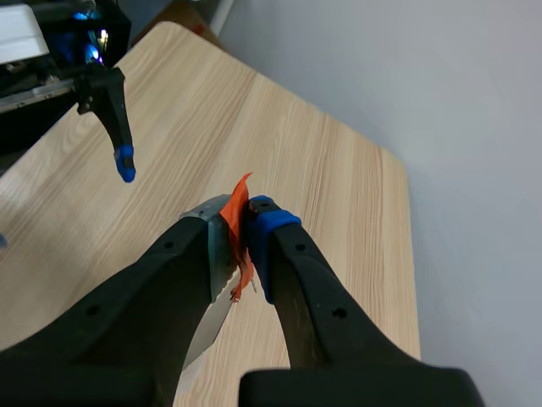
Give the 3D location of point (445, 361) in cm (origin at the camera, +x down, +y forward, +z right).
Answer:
(42.7, 87.2, 45.2)

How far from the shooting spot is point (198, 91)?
57.3 cm

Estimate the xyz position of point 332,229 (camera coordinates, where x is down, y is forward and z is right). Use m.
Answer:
(0.047, 0.555, 0.094)

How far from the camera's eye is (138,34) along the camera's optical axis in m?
1.079

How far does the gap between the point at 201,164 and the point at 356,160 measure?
338 mm

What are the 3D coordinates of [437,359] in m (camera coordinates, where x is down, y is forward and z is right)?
(0.430, 0.887, 0.437)

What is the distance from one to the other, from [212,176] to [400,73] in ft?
1.558

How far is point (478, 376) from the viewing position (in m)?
0.820

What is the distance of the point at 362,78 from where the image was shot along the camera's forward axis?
759 mm

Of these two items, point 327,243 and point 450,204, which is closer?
point 327,243

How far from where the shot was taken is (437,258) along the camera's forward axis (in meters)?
0.789

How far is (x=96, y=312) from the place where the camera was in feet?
0.203

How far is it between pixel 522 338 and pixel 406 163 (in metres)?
0.458

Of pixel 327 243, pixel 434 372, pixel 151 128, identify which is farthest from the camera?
pixel 327 243

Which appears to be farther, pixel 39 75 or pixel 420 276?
pixel 420 276

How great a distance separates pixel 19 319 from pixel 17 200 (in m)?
0.128

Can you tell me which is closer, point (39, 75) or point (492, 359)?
point (39, 75)

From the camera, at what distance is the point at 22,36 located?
0.562 ft

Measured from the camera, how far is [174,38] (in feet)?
2.008

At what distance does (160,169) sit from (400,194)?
489 millimetres

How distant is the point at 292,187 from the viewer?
0.561 metres

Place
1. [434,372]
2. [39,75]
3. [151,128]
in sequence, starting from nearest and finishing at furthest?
[434,372], [39,75], [151,128]

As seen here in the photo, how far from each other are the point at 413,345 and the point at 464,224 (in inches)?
13.43
